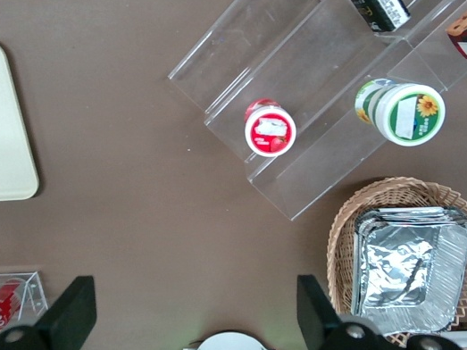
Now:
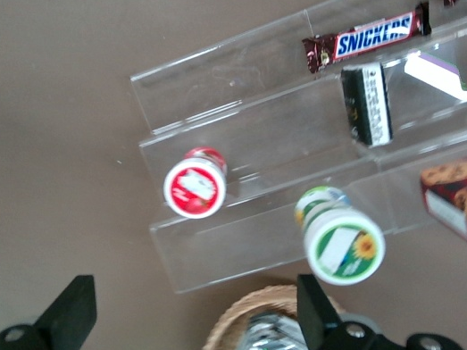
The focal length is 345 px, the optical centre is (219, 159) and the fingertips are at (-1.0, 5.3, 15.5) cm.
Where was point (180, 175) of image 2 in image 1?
[255, 126]
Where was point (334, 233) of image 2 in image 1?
[398, 107]
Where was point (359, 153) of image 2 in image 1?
[386, 41]
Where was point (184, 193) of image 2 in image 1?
[264, 138]
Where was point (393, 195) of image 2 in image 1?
[430, 61]
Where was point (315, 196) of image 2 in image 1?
[367, 91]
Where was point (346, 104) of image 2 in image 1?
[357, 6]
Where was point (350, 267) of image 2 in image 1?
[422, 125]
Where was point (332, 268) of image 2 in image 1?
[408, 134]
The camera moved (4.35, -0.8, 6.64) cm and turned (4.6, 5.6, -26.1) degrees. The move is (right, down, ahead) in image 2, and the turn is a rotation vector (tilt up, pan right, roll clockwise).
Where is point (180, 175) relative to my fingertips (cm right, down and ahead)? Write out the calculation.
In image 1: (255, 126)
Lens distortion: small
Corrected for the turn = (255, 126) rotated by (-4.6, -5.6, 26.1) degrees = (227, 164)
Parallax in x = 227 - 180 = 47 px
Pixels from centre = 227 - 219 = 8 px
Depth = (focal length * move right - pixels from centre * move ahead) / parallax = (345 * 4.35 - 8 * 6.64) / 47 = (1500.75 - 53.12) / 47 = 1447.63 / 47 = 30.8 cm
Right of the camera = (x - centre x) * depth / focal length = (180 - 219) * 30.8 / 345 = -3.5 cm
Down from the camera = (y - centre y) * depth / focal length = (175 - 159) * 30.8 / 345 = 1.4 cm
Offset = (right, down, depth) - fingertips = (-3.5, 1.4, 30.8) - (-1.0, 5.3, 15.5) = (-2.5, -3.9, 15.3) cm
Would the fingertips close on that exact spot? no
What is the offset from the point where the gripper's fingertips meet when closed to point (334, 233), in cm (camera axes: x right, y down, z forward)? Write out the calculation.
In image 1: (398, 107)
Lens distortion: small
Corrected for the turn = (398, 107) rotated by (-4.6, -5.6, 26.1) degrees = (356, 209)
Parallax in y = 209 - 233 = -24 px
Pixels from centre = 209 - 159 = 50 px
Depth = (focal length * move down - pixels from centre * move ahead) / parallax = (345 * (-0.8) - 50 * 6.64) / (-24) = (-276 - 332) / (-24) = -608 / (-24) = 25.3 cm
Right of the camera = (x - centre x) * depth / focal length = (334 - 219) * 25.3 / 345 = 8.4 cm
Down from the camera = (y - centre y) * depth / focal length = (233 - 159) * 25.3 / 345 = 5.4 cm
Offset = (right, down, depth) - fingertips = (8.4, 5.4, 25.3) - (-1.0, 5.3, 15.5) = (9.4, 0.1, 9.8) cm
Would the fingertips close on that exact spot? no
